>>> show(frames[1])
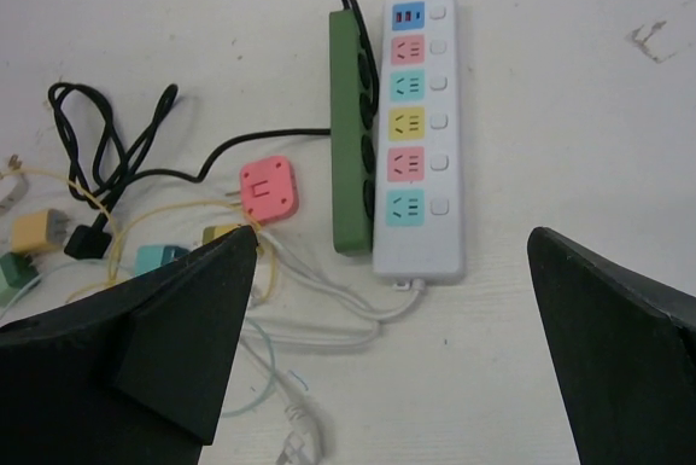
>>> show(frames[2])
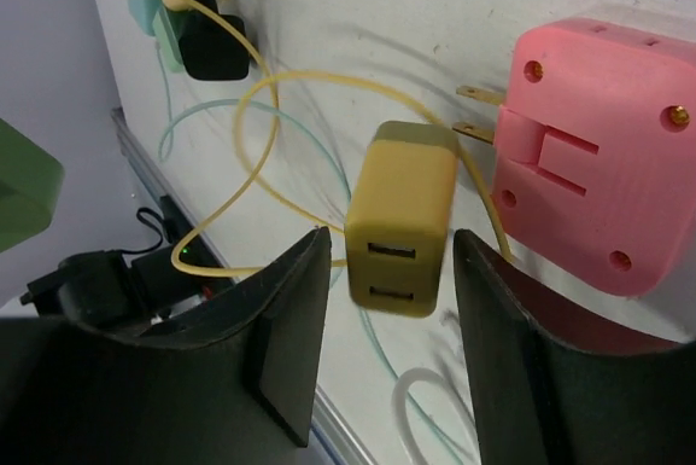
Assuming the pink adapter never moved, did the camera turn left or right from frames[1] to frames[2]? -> left
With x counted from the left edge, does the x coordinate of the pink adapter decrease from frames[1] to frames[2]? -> no
